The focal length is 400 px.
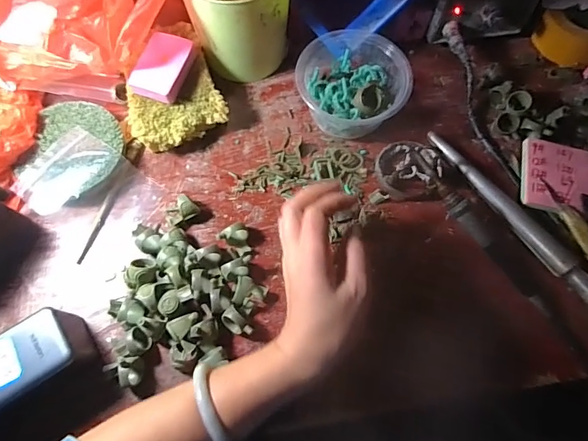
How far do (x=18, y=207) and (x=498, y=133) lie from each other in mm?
515

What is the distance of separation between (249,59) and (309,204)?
0.658ft

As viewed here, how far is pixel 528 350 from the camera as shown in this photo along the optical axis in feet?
1.214

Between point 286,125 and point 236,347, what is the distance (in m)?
0.243

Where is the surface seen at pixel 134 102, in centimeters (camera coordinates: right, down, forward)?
(-16.5, -12.2, 41.3)

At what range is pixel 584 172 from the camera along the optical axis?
414 mm

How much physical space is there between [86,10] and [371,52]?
295 millimetres

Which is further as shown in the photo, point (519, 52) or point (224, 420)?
point (519, 52)

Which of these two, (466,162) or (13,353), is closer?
(13,353)

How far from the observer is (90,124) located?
0.421 m

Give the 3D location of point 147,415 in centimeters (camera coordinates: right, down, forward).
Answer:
(-10.3, 13.7, 28.1)

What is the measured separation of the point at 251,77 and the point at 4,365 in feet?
1.174

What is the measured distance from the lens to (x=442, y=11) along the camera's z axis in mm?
440

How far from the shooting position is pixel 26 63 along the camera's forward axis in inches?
15.10

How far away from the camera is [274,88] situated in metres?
0.468

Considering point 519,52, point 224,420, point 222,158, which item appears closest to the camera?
point 224,420

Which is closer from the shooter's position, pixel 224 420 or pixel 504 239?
pixel 224 420

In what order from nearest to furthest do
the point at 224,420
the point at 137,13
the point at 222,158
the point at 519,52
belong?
the point at 224,420 < the point at 137,13 < the point at 222,158 < the point at 519,52

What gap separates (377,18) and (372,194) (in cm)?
19.2

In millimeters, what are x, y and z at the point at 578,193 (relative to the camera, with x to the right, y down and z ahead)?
(289, -27, 406)

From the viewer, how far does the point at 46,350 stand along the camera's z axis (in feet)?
1.039

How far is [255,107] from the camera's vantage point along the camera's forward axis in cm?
45.9

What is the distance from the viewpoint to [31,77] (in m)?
0.395
